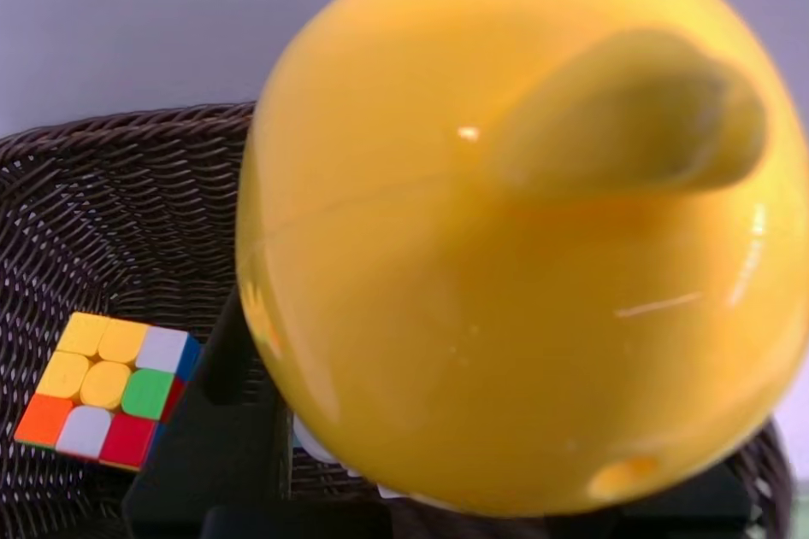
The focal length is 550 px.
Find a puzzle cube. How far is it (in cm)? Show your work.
Position in the image: (104, 389)
Edges: (76, 456), (141, 324)
Span in pixels = √((141 − 76)² + (456 − 324)²) = 147 px
Actual span ≈ 5.5 cm
Depth = focal length × actual span / span in pixels = 550 × 5.5 / 147 = 20.6 cm
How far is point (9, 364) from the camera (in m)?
0.238
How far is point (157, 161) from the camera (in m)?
0.254
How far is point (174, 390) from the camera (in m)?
0.219
